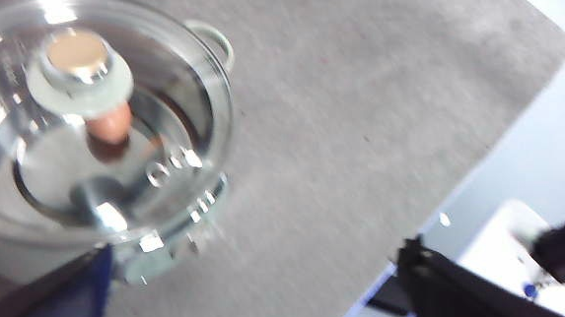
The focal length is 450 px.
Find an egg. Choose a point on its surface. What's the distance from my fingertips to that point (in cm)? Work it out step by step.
Where the fingertips would meet: pixel (256, 256), depth ≈ 13.3 cm
Egg: pixel (109, 128), depth ≈ 36.5 cm
Ahead = object depth − fingertip depth = 36.5 − 13.3 = 23.2 cm
Right of the fingertips ≈ -11.9 cm
Down from the fingertips ≈ -5.7 cm
Total distance = √(ahead² + right² + down²) = √(23.2² + (-11.9)² + (-5.7)²) = 26.7 cm
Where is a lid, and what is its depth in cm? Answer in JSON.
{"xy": [39, 71], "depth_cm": 30.6}
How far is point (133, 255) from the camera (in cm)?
33.1
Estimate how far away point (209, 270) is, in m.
0.453
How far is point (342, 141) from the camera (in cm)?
57.5
